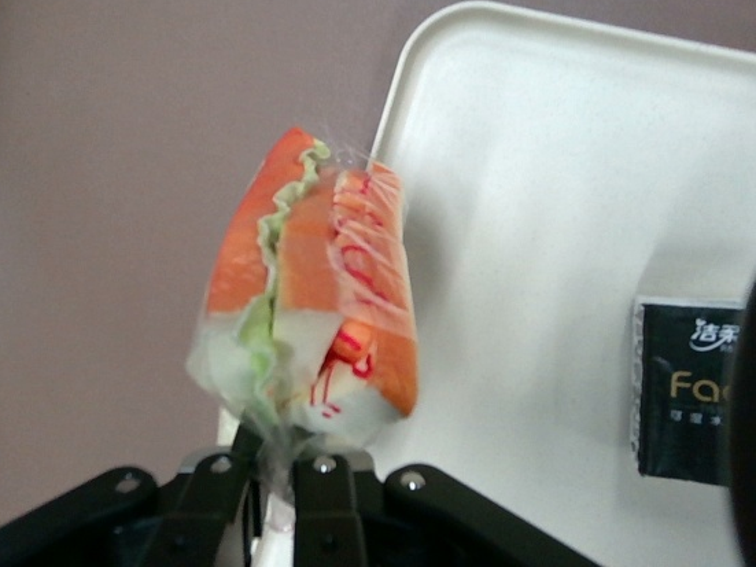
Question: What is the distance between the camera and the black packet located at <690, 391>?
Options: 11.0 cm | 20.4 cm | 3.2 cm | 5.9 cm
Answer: 20.4 cm

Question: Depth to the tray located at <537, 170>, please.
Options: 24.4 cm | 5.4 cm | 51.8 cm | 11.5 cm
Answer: 24.4 cm

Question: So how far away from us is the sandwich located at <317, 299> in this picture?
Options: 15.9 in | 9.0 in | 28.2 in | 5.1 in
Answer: 5.1 in

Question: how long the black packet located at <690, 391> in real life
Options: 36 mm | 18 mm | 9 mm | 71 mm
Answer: 71 mm

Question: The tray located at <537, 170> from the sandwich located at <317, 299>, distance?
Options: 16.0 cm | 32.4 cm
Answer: 16.0 cm

